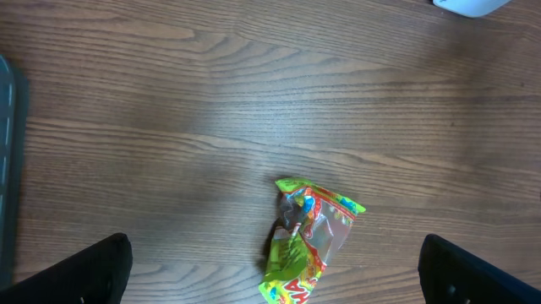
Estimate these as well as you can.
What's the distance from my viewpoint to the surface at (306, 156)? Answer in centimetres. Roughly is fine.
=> 36 cm
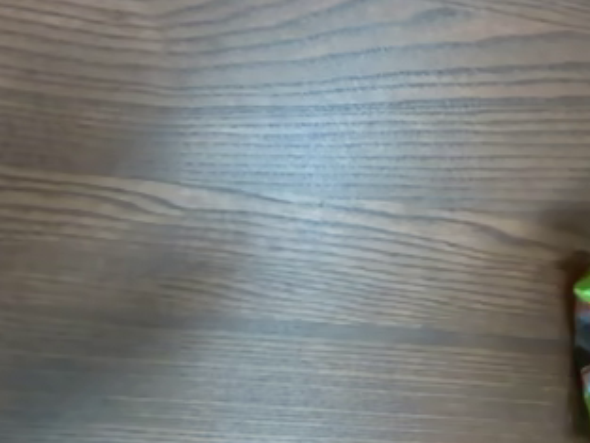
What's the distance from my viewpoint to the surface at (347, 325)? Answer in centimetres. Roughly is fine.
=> 36 cm
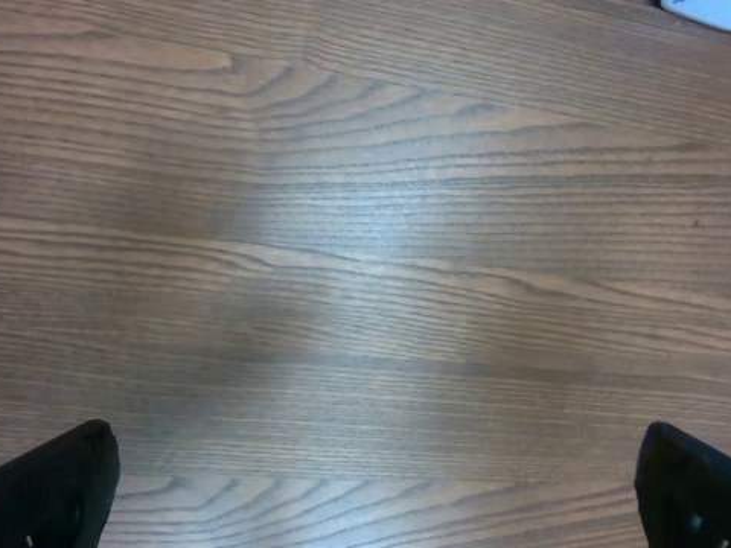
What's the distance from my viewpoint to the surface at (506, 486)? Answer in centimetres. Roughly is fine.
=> 38 cm
